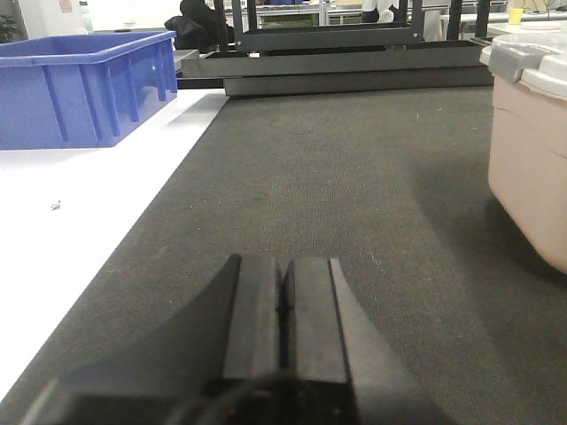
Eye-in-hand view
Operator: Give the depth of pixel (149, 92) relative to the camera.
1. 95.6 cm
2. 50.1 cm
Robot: 1
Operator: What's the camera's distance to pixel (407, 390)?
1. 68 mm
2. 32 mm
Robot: 1
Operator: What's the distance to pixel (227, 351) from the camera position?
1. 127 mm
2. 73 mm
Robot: 2
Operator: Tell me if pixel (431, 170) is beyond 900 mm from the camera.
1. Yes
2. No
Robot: 2
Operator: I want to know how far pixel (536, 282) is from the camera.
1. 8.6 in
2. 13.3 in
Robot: 2
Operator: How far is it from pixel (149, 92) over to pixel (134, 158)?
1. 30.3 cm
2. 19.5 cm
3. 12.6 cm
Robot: 1
